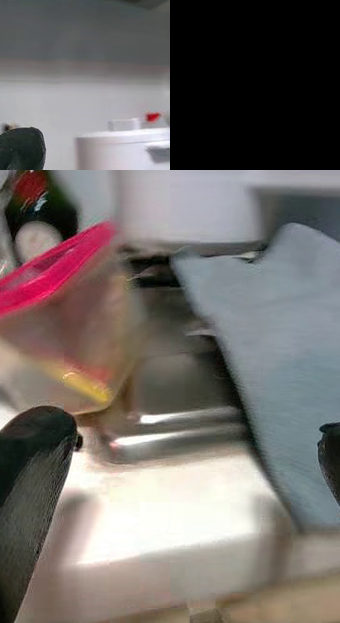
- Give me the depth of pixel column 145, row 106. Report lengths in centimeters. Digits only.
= 83.8
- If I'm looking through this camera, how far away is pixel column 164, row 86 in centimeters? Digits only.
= 88.5
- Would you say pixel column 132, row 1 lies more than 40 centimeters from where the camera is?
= yes
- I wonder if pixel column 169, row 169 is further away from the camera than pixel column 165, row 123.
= no
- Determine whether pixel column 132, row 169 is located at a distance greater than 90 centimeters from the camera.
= no
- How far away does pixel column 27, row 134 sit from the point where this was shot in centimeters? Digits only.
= 9.0
